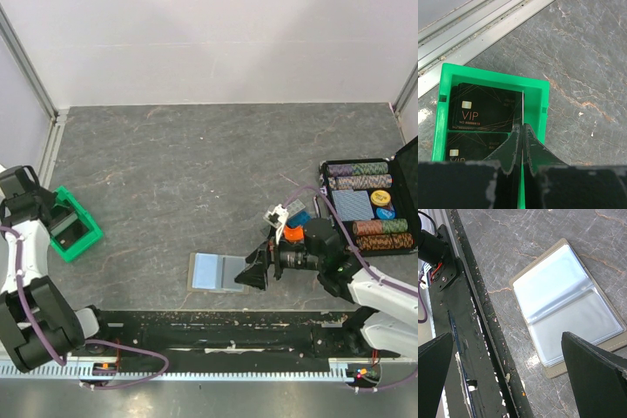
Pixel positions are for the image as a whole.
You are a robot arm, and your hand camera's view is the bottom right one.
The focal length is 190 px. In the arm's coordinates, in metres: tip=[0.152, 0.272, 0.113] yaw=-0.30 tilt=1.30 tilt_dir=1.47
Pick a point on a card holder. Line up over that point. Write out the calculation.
Card holder: at (568, 307)
Where the gripper would land: (553, 351)
Error right in the picture ≈ 0.024 m
Error up in the picture ≈ 0.051 m
Picture right, in the arm's axes = (cos(yaw), sin(yaw)) = (cos(-0.30), sin(-0.30)) = (0.955, -0.296)
Picture up, in the arm's axes = (-sin(yaw), cos(yaw)) = (0.296, 0.955)
Move = error right × picture right + error up × picture up = 0.024 × (0.955, -0.296) + 0.051 × (0.296, 0.955) = (0.038, 0.042) m
Target = tip + move = (0.152, 0.272) + (0.038, 0.042) = (0.190, 0.314) m
Length of the move = √(0.038² + 0.042²) = 0.057 m
Lined up to begin with (within 0.02 m)? 0.057 ≥ 0.02, so no
